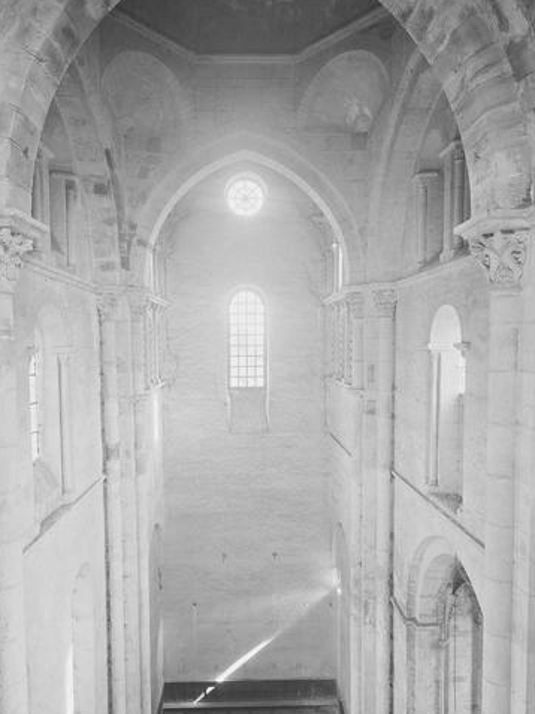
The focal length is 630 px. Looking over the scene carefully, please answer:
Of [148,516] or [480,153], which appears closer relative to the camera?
[480,153]

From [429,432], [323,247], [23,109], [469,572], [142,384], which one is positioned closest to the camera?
[23,109]

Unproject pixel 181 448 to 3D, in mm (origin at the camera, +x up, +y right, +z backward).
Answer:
(-2766, -2580, -18751)

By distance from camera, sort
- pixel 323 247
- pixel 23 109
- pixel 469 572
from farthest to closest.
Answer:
pixel 323 247, pixel 469 572, pixel 23 109

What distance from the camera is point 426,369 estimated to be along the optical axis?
34.3ft

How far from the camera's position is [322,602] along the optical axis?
18.8 metres

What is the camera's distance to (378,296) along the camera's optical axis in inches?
483

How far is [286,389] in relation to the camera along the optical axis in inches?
746

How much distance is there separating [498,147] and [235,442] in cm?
1402

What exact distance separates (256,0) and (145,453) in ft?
28.8

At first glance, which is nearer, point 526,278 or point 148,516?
point 526,278

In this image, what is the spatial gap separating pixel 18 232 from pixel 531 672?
6334 millimetres

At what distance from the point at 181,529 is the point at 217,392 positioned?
4269mm

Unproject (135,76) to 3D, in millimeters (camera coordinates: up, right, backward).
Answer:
(4958, -2346, -11336)

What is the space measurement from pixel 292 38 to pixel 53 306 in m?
6.68

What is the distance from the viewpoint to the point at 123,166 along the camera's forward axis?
12.0 meters

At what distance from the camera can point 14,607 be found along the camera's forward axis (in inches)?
238

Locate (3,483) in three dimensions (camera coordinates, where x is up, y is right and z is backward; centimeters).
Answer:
(-121, -253, -597)

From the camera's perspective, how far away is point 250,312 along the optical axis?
1897 centimetres

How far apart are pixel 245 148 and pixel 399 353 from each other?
16.4 ft

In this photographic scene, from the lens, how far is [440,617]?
438 inches

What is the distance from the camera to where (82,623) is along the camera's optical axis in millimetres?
10569

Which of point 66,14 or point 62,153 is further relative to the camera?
point 62,153
